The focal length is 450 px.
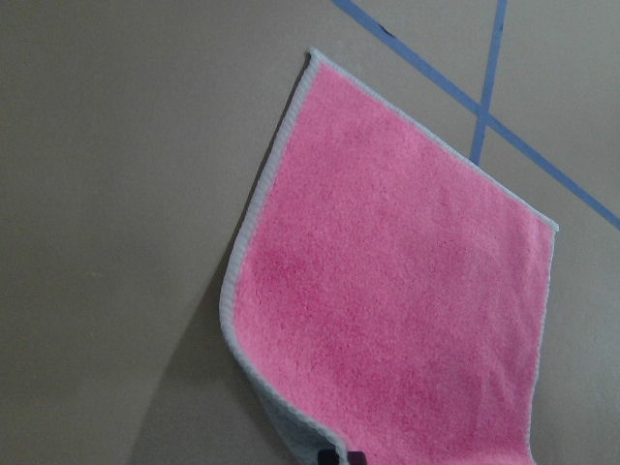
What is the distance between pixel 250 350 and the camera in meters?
0.216

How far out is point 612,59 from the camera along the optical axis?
17.34 inches

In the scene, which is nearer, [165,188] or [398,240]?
[165,188]

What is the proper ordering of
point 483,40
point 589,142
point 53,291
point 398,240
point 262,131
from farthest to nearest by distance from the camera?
point 589,142
point 483,40
point 398,240
point 262,131
point 53,291

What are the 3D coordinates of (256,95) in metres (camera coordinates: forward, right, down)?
(0.236, -0.028, -0.073)

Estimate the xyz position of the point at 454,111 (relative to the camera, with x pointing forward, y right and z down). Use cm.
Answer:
(31.2, 10.1, -8.5)

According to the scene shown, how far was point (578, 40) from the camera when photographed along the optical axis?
412mm

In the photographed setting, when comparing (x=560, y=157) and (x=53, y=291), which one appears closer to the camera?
(x=53, y=291)

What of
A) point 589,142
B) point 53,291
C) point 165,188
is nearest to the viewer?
point 53,291

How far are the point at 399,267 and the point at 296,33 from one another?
0.147 meters

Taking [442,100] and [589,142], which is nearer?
[442,100]

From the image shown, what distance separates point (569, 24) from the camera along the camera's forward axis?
0.406 m

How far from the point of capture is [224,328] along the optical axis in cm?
21.1

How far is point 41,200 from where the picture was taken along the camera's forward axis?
7.16 inches

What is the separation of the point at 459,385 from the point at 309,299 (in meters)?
0.121

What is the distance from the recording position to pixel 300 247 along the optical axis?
237 mm

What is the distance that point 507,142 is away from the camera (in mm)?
338

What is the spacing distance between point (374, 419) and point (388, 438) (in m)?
0.015

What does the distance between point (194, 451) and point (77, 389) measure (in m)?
0.058

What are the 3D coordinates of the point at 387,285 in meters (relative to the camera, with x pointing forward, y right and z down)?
(0.263, 0.045, 0.030)

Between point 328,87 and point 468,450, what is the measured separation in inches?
9.33

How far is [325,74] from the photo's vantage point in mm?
259

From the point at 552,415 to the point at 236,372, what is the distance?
25.3 cm
